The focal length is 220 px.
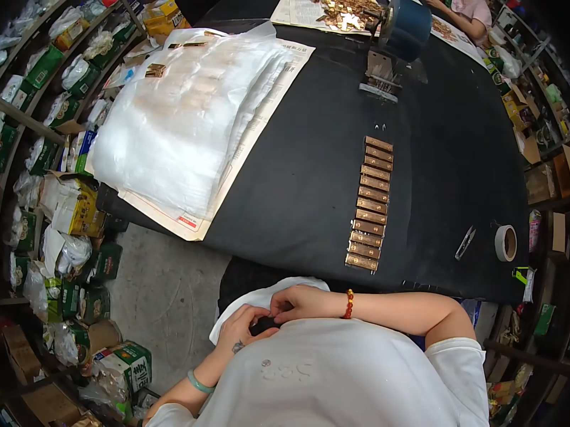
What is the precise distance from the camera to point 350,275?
350mm

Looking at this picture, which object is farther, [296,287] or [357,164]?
[357,164]

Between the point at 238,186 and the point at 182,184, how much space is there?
9.9cm

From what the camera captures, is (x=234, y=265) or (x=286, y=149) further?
(x=234, y=265)

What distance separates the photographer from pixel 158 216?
1.153 ft

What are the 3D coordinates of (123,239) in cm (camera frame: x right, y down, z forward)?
(-102.5, 15.7, 110.7)

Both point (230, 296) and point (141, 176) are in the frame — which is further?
point (230, 296)

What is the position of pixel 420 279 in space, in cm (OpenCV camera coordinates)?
(26.0, 12.3, 34.7)

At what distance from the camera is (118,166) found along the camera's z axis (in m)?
0.333

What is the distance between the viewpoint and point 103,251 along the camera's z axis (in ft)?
2.950

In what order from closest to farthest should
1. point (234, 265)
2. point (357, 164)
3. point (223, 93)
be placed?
point (223, 93) → point (357, 164) → point (234, 265)

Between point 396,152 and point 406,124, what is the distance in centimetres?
9.2

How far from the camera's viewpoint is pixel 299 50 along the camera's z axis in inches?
17.35

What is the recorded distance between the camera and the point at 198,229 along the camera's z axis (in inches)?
14.02

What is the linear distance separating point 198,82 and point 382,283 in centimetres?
48.3

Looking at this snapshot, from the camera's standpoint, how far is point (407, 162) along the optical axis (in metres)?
0.396

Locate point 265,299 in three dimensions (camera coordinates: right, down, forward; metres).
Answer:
(-0.035, 0.161, 0.386)

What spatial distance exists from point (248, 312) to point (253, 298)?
0.076 m

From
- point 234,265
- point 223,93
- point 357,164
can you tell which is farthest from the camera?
point 234,265

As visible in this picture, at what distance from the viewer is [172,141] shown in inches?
12.75

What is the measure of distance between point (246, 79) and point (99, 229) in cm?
108.4

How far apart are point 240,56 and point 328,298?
1.428ft

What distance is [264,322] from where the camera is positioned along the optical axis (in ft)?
1.095
